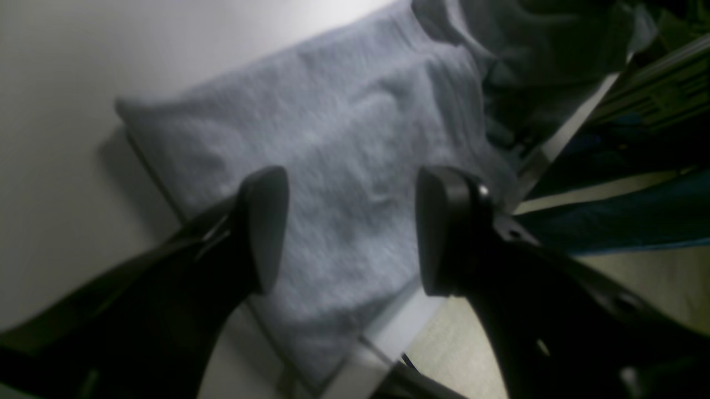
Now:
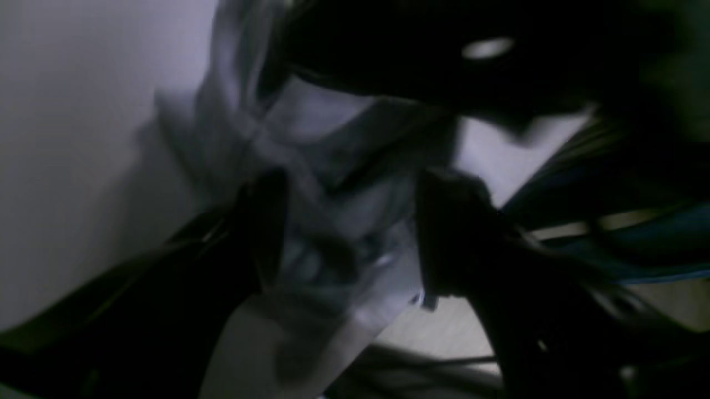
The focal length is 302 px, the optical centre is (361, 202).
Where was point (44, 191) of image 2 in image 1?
out of view
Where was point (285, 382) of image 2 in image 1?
out of view
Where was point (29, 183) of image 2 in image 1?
out of view
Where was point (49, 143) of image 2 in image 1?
out of view
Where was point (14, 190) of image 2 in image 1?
out of view
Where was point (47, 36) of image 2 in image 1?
out of view
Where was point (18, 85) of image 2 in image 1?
out of view
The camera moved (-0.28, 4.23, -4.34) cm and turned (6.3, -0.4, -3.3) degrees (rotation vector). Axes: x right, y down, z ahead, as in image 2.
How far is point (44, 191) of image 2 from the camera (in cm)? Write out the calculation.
Same point in image 1: out of view, so can't triangulate
Depth by eye ~ 18.1 cm
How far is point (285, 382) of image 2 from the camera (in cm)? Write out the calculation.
Same point in image 1: out of view, so can't triangulate
Depth by eye ~ 19.9 cm
